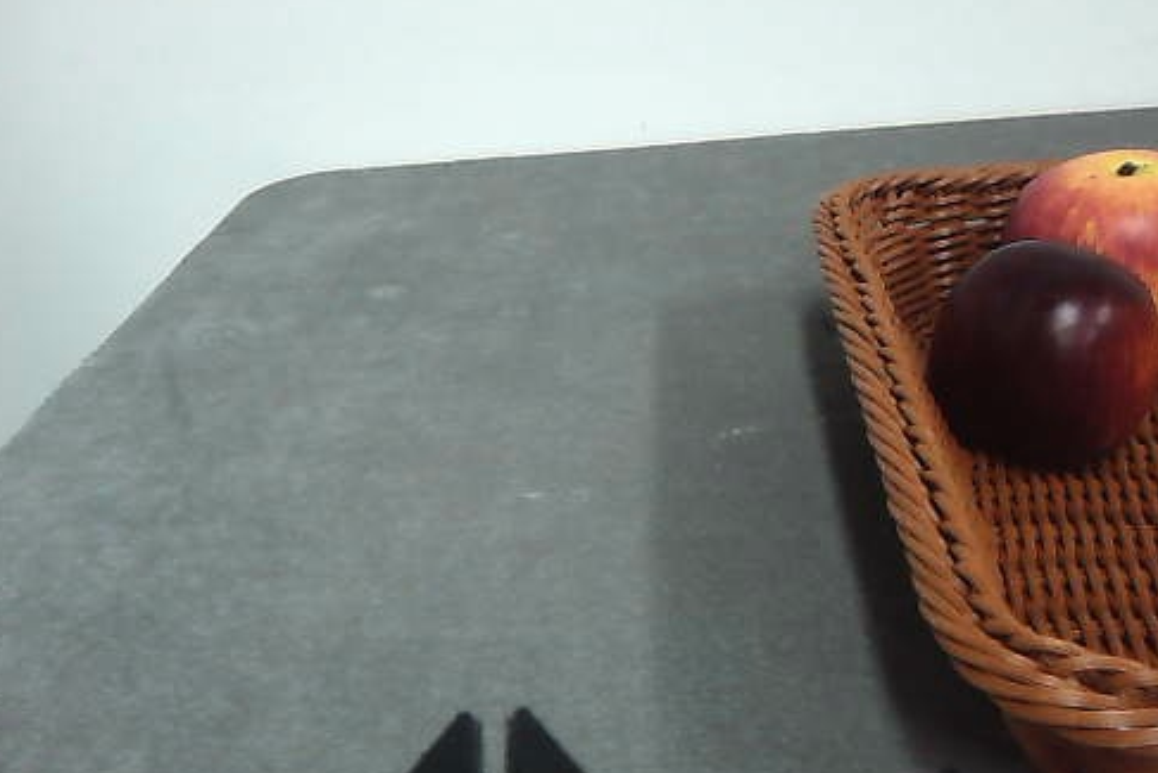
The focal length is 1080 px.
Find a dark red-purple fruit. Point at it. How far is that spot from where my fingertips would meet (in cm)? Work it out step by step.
Where the fingertips would meet: pixel (504, 743), depth ≈ 12.3 cm
Dark red-purple fruit: pixel (1045, 341), depth ≈ 30.8 cm
Ahead = object depth - fingertip depth = 30.8 - 12.3 = 18.5 cm
Right of the fingertips ≈ 15.5 cm
Down from the fingertips ≈ -7.0 cm
Straight-line distance = √(ahead² + right² + down²) = √(18.5² + 15.5² + (-7.0)²) = 25.1 cm
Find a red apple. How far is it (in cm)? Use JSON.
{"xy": [1152, 210], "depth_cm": 33.7}
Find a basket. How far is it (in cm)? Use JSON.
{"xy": [1078, 591], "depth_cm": 28.8}
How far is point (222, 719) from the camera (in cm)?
29.9
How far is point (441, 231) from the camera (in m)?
0.627
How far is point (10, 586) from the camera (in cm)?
36.4
